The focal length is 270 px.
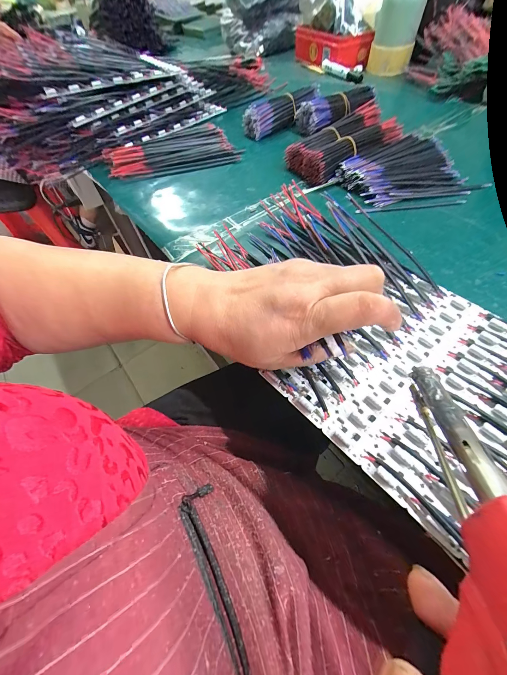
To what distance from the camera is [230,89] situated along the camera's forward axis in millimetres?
617

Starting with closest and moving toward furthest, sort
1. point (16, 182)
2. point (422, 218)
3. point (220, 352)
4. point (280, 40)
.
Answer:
point (220, 352) → point (422, 218) → point (280, 40) → point (16, 182)

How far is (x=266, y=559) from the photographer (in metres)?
0.218

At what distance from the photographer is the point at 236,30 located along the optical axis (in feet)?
2.920

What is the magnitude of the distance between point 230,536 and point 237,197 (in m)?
0.408

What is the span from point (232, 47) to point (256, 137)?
764mm

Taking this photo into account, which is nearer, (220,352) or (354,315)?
(354,315)

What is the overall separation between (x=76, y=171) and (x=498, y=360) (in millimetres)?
664

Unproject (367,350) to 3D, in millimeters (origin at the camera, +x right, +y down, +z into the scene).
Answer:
(101, 11, 243)

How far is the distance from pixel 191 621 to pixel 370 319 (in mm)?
184

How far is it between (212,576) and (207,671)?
5.0 cm

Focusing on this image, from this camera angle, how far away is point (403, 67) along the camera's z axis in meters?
0.637

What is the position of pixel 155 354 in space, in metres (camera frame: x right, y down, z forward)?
(-0.399, 0.071, 1.115)

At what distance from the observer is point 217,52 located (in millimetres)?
982

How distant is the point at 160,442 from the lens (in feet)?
0.873

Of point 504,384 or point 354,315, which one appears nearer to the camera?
point 354,315

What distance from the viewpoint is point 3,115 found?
0.409 m

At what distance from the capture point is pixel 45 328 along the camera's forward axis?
22.2 centimetres

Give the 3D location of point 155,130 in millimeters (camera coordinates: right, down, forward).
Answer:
(-187, -397, 524)

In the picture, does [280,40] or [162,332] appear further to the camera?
[280,40]

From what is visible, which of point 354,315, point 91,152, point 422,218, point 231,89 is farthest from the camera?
point 231,89

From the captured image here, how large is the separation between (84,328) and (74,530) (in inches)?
5.82

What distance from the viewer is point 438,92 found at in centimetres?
55.8
